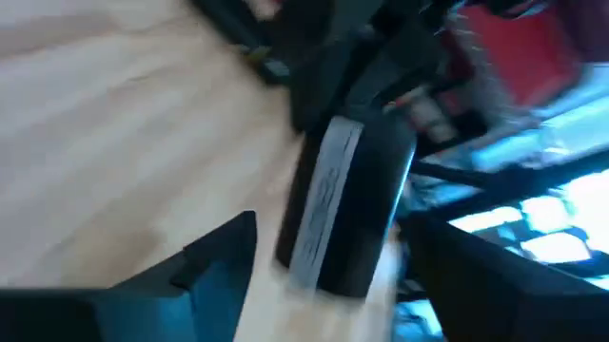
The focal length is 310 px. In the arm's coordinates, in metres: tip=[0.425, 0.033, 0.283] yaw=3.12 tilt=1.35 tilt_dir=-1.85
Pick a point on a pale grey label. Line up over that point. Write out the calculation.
Pale grey label: at (326, 198)
Where the gripper would land: (306, 243)
Gap right in the picture ≈ -0.003 m
Gap up in the picture ≈ 0.013 m
Picture right, in the arm's axes = (cos(yaw), sin(yaw)) = (cos(3.12), sin(3.12)) = (-1.000, 0.022)
Picture up, in the arm's axes = (-sin(yaw), cos(yaw)) = (-0.022, -1.000)
Move = gap right × picture right + gap up × picture up = -0.003 × (-1.000, 0.022) + 0.013 × (-0.022, -1.000) = (0.003, -0.013) m
Target = tip + move = (0.425, 0.033) + (0.003, -0.013) = (0.428, 0.020) m
Length of the move = √(0.003² + (-0.013)²) = 0.013 m
Already lined up (within 0.02 m)? 0.013 < 0.02, so yes
